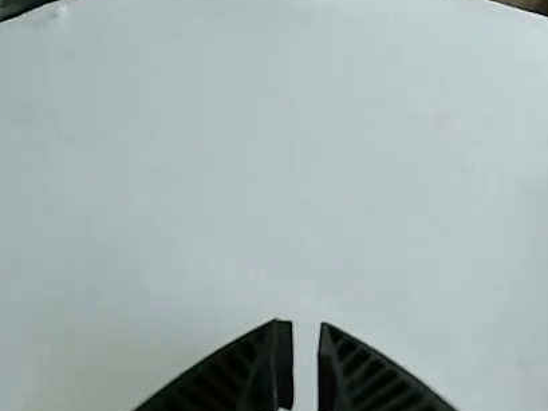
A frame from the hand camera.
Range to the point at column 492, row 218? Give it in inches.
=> Estimated at 10.7 inches.
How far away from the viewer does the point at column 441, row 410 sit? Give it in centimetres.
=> About 9.5 centimetres.
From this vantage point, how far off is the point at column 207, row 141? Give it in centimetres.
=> It's roughly 32.6 centimetres from the lens.
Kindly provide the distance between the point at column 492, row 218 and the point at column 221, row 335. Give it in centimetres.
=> About 13.4 centimetres apart.
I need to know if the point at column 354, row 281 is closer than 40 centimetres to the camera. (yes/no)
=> Yes.
